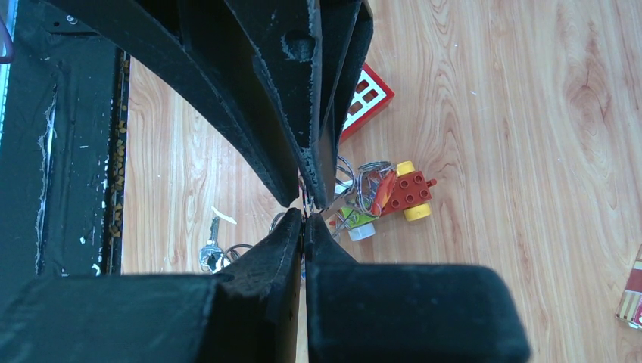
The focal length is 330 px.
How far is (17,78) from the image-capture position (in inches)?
14.71

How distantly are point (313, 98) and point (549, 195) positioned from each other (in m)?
0.39

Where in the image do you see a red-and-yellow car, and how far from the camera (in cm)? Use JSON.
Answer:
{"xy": [405, 193], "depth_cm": 33.4}

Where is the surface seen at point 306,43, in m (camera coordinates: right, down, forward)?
(-0.003, -0.032, 0.076)

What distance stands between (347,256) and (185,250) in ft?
1.00

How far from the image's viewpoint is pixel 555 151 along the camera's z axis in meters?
0.38

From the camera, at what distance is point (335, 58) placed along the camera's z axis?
107mm

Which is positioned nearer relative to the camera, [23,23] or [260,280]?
[260,280]

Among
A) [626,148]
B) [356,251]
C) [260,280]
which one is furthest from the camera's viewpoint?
[626,148]

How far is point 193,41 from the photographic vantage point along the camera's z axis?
0.268 ft

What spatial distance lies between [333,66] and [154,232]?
321 millimetres

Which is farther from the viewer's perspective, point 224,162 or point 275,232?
point 224,162

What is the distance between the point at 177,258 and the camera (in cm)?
34.9

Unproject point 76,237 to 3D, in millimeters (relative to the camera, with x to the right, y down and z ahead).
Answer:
(-262, 63, 350)

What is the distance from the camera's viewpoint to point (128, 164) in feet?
1.20

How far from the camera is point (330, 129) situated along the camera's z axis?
126 mm

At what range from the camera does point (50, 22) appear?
38.3 centimetres

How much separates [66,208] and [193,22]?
373 millimetres
